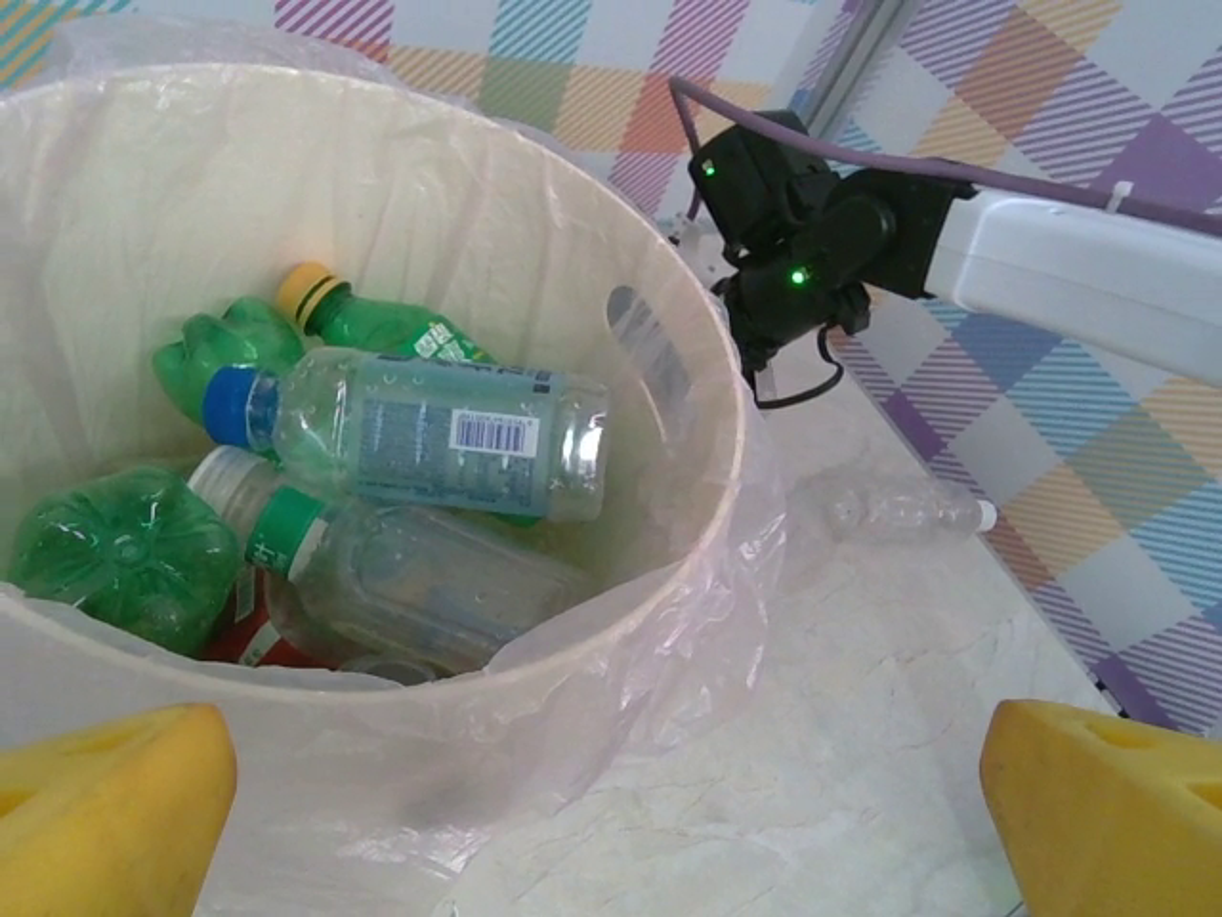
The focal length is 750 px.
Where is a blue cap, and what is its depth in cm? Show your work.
Location: (226, 396)
Edge pixels: (223, 444), (233, 367)
Size in pixels = √((233 - 223)² + (444 - 367)²) = 78 px
Real size ≈ 3.1 cm
Distance from the camera = focal length · real size / size in pixels = 750 · 3.1 / 78 = 29.8 cm
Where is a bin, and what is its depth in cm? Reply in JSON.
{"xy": [163, 190], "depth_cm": 29.2}
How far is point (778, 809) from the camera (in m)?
0.496
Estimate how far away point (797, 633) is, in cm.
59.1
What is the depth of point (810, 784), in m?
0.515
